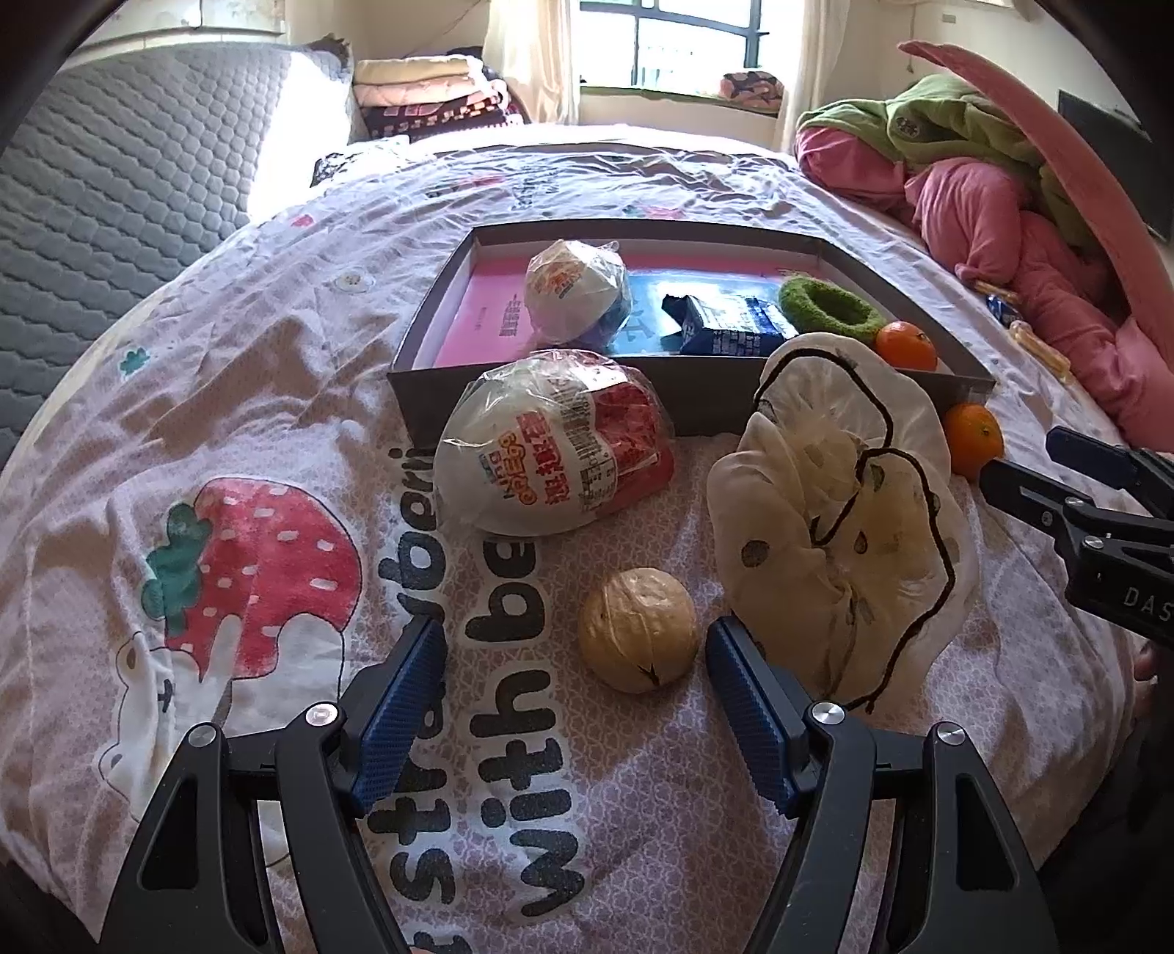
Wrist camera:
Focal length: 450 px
Operator: I'm about to grab the walnut-like ball. How wide is it? Use m. A rough figure will do.
Robot: 0.03 meters
Operator: Who's closer to the camera, the blue packet at <739, 326> or the bed sheet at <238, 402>?
Robot: The blue packet
Operator: From this vantage point, how far off is the walnut-like ball? Use m. A rough figure will do.
Robot: 0.11 meters
Operator: The bed sheet at <238, 402> and the grey shallow box at <706, 395>: distance? Use m. A rough figure will do.
Robot: 0.26 meters
Operator: I'd like the distance from the camera to the grey shallow box. Use m. A rough figure will do.
Robot: 0.17 meters
